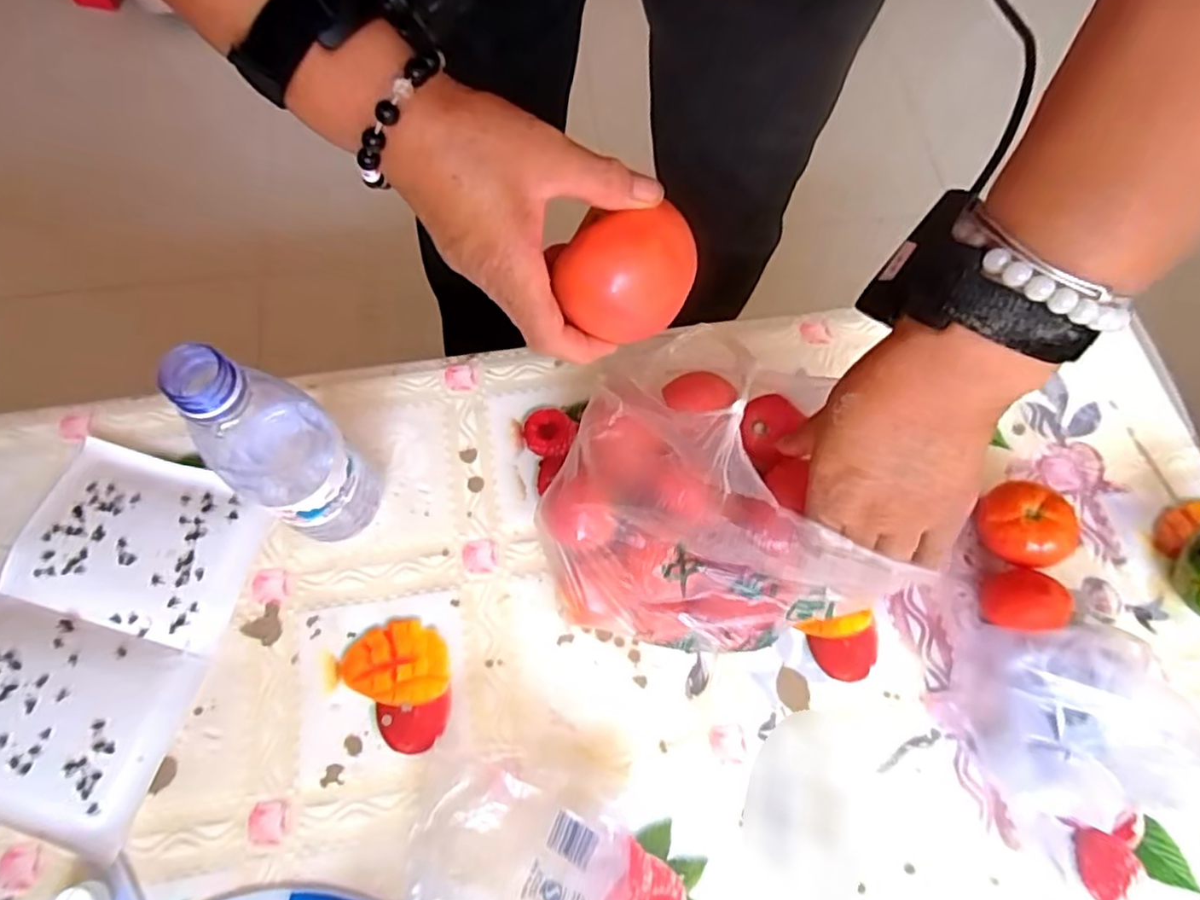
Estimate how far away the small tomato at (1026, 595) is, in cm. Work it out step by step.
Endpoints: (979, 593), (1074, 607)
Real size ≈ 6.6 cm
Size in pixels = sqrt((1074 - 979)^2 + (607 - 593)^2) = 96 px
Focal length ≈ 650 px
Distance = focal length * real size / size in pixels = 650 * 6.6 / 96 = 44.7 cm
